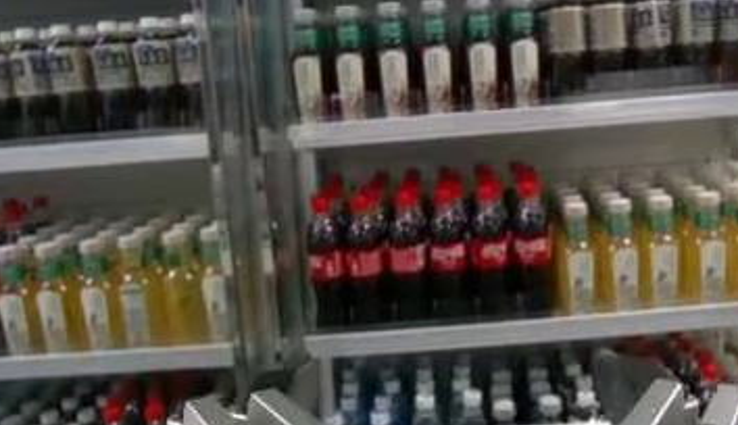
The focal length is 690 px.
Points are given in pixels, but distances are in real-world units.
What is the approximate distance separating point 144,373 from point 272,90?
632mm

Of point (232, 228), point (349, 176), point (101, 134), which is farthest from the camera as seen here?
point (349, 176)

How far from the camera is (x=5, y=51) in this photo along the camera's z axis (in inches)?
49.42

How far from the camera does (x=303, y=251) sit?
1.193 m

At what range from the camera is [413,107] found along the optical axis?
1191mm

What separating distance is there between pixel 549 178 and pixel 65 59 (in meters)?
0.935

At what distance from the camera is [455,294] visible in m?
1.173

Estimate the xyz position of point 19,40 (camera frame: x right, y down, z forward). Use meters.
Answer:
(-0.592, -0.293, 1.249)

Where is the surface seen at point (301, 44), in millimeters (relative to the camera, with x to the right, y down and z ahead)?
(-110, -279, 1175)

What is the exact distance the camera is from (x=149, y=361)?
1.215 metres

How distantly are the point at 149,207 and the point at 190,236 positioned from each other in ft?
1.140

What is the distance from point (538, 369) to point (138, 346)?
2.387 feet

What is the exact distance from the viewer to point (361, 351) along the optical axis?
117.1 cm

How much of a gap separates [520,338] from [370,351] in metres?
0.253

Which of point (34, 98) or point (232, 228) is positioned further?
point (34, 98)

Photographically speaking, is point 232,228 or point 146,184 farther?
point 146,184

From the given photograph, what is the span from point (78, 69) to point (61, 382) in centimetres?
66.8

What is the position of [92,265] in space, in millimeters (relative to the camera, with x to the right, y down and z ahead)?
(-473, 92, 1246)

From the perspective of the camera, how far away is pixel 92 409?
1.357 metres

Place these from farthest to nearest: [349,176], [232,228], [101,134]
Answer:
[349,176], [101,134], [232,228]

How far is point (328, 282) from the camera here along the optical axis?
118.4 centimetres

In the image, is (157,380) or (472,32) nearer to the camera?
(472,32)

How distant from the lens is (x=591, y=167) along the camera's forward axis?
1435 millimetres
